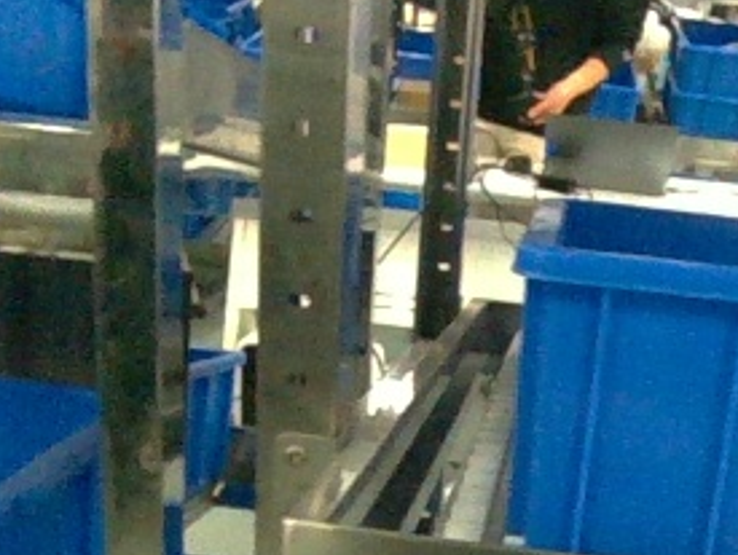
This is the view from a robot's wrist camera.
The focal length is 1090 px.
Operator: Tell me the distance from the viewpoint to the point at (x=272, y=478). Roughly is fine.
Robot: It's 64 centimetres away.
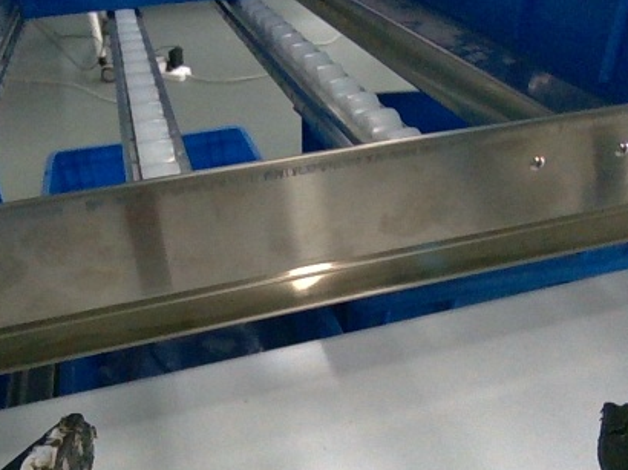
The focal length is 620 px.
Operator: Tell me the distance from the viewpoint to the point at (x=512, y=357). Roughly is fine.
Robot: It's 43 centimetres away.
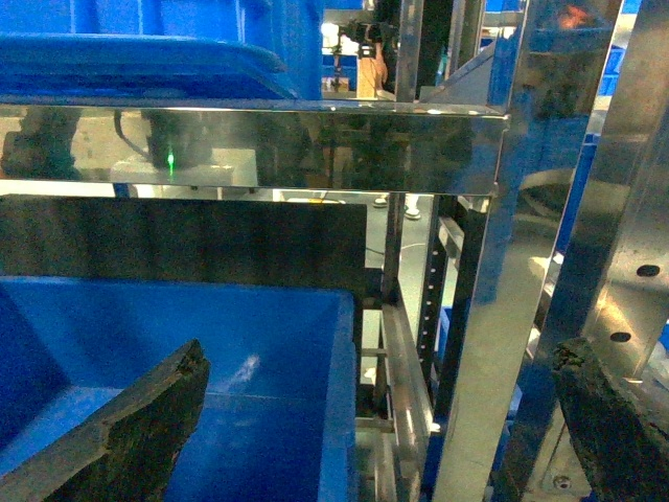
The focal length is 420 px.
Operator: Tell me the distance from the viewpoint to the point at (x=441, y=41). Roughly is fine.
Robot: It's 84 centimetres away.
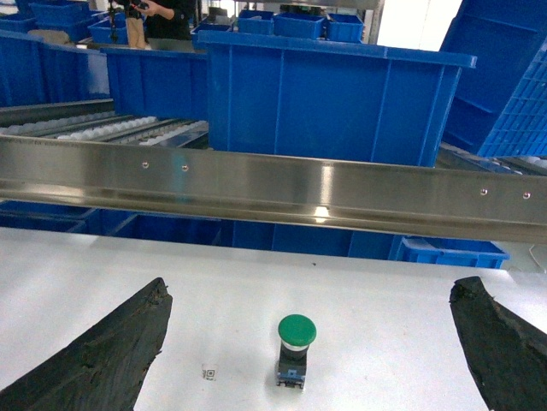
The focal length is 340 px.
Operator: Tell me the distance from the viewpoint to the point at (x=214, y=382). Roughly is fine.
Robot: It's 36 centimetres away.
